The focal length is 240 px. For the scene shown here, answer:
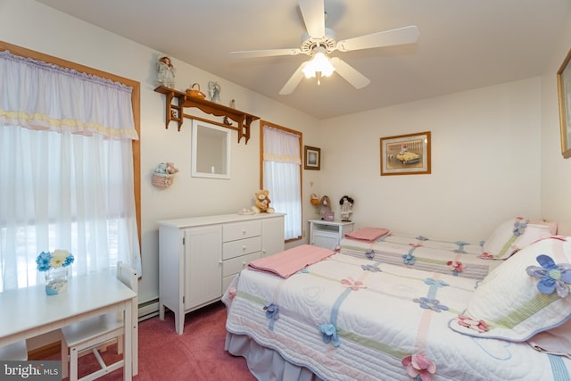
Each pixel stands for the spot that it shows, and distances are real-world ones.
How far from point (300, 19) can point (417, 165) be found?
256 centimetres

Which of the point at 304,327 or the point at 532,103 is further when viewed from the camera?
the point at 532,103

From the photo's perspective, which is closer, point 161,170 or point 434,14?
point 434,14

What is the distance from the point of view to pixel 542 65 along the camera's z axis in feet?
7.90

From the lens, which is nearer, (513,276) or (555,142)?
(513,276)

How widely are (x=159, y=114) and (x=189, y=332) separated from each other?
199cm

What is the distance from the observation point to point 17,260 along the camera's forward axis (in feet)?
5.23

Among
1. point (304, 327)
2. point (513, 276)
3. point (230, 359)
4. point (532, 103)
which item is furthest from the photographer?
point (532, 103)

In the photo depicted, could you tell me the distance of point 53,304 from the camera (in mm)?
1331

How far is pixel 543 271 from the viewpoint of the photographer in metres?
0.95

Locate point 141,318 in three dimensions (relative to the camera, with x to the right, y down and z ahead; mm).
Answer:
(-1307, 1165, 2188)

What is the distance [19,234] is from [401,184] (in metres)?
3.99

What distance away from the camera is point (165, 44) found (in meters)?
2.17

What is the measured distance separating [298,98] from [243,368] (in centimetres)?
309

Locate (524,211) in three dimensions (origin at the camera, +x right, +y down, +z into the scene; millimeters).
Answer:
(2723, 234, 2752)

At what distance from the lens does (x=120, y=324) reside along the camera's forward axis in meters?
1.47

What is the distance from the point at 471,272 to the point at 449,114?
2.06 meters

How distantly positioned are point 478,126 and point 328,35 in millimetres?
2512

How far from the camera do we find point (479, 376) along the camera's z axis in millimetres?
914

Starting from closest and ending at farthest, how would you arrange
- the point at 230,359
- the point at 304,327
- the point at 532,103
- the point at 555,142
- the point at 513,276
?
the point at 513,276 < the point at 304,327 < the point at 230,359 < the point at 555,142 < the point at 532,103

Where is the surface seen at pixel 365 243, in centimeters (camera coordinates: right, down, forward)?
(96, 63, 291)

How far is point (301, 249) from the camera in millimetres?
2221

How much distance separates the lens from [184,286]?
203 cm
